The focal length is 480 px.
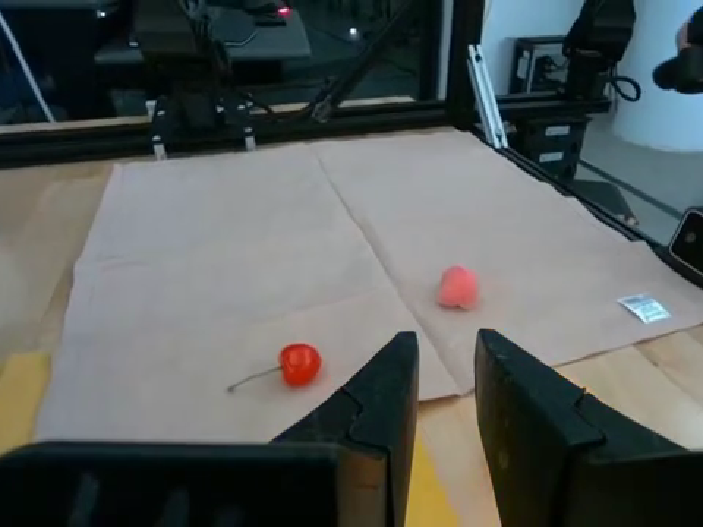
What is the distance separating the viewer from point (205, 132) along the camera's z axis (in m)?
0.615

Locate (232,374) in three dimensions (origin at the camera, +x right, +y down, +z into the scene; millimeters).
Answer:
(-72, 67, 297)

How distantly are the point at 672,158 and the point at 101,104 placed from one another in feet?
10.167

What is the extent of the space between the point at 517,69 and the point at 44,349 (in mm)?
3450

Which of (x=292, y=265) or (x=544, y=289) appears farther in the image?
(x=292, y=265)

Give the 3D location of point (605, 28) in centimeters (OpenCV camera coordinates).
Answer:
(39.0, -36.1, 68.8)

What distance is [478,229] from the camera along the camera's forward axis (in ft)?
1.448

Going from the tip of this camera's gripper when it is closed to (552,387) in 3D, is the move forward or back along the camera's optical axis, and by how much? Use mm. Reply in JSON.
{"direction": "back", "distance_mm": 36}

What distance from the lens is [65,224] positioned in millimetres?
465

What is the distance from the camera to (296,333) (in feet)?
1.072

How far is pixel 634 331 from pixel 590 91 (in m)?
0.581

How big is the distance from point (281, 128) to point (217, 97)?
0.085m

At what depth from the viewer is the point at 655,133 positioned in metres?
2.821

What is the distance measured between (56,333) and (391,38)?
0.514 metres

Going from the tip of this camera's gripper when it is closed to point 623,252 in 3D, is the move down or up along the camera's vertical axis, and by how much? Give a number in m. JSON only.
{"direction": "up", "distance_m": 0.030}

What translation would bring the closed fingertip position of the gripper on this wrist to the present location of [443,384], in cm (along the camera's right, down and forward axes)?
(3.3, 5.3, 17.3)

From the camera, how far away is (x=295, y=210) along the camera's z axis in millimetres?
480

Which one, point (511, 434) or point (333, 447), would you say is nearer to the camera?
point (333, 447)

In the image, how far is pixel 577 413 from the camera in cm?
6.3

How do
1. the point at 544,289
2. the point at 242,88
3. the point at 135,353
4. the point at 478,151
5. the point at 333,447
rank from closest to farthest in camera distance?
the point at 333,447, the point at 135,353, the point at 544,289, the point at 478,151, the point at 242,88

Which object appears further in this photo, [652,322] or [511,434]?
[652,322]

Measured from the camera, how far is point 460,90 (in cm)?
67.2

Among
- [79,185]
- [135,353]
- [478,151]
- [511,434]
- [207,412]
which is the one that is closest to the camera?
[511,434]

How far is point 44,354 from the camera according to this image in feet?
1.043

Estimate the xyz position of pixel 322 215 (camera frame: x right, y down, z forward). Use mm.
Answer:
(-26, -46, 467)

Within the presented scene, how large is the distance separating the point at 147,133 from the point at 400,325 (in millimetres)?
465

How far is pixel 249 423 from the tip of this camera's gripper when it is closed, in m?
0.188
